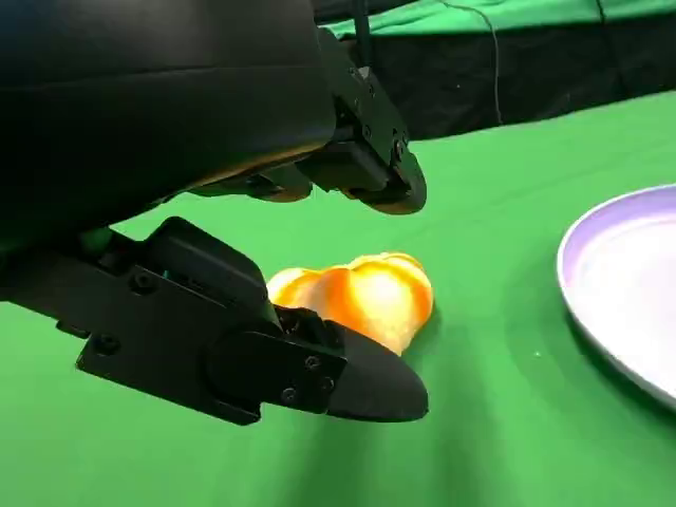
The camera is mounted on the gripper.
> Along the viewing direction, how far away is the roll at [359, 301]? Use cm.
21.1 centimetres
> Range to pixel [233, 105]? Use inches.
2.6 inches
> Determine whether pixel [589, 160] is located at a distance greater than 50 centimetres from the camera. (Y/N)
N
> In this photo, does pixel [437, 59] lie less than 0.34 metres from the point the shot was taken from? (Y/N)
N
